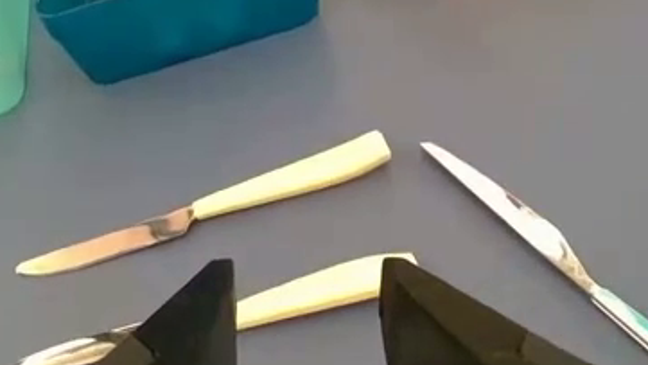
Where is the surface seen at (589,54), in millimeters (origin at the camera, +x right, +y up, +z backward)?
(150, 73, -358)

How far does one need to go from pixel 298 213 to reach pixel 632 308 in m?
0.16

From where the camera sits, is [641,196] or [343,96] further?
[343,96]

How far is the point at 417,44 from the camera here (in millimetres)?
380

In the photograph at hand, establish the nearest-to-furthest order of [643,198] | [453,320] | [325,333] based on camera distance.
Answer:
[453,320] → [325,333] → [643,198]

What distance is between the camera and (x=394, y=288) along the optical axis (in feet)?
0.32

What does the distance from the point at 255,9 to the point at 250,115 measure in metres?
0.07

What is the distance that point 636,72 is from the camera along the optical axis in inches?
13.66

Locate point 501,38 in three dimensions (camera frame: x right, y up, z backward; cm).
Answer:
(10.6, 8.7, -37.5)

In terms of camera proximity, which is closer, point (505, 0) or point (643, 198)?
point (643, 198)

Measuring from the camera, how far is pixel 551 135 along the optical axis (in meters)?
0.33

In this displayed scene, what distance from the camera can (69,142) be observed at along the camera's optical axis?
1.195ft

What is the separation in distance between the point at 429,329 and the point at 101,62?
0.35m

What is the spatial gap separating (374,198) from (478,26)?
0.14 m

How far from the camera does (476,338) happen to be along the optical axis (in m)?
0.08

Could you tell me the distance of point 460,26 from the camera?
1.265ft

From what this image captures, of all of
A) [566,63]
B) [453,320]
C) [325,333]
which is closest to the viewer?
[453,320]

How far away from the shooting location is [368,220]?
1.008 ft

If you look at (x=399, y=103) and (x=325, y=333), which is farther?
(x=399, y=103)

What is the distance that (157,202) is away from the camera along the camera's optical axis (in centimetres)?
32.9

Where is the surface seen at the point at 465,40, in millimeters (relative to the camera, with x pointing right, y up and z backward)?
(86, 87, -378)

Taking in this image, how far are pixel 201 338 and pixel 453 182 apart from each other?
25.7 cm
